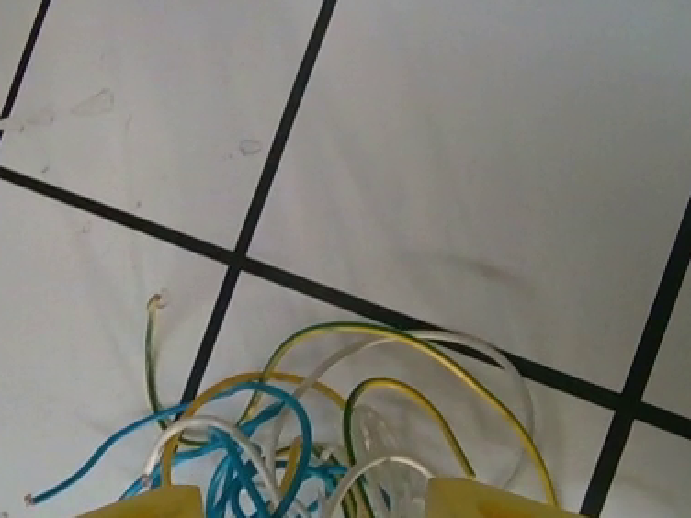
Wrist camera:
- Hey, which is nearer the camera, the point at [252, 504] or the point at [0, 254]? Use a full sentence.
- The point at [252, 504] and the point at [0, 254] differ in depth, and the closer of them is the point at [252, 504].
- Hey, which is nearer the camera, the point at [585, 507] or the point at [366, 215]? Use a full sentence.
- The point at [585, 507] and the point at [366, 215] differ in depth, and the closer of them is the point at [585, 507].
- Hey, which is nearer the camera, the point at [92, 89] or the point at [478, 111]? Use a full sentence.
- The point at [92, 89] and the point at [478, 111] differ in depth, and the closer of them is the point at [478, 111].
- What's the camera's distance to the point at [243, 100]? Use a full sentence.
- From the lens, the point at [243, 100] is about 19.8 cm away.
